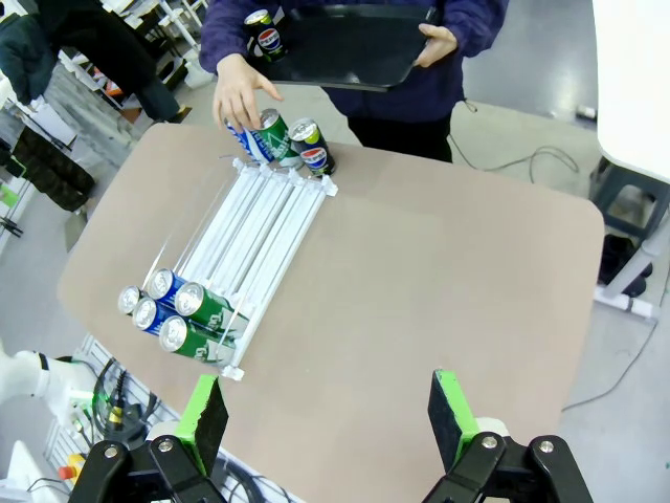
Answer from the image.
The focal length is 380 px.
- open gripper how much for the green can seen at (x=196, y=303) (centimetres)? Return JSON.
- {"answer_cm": 5.0}
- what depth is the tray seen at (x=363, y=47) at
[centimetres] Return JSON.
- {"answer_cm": 57.0}
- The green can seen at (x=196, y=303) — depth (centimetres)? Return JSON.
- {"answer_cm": 50.7}
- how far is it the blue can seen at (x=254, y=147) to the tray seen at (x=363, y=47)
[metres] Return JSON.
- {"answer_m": 0.291}
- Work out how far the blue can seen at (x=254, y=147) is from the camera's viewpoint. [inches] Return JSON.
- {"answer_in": 28.6}
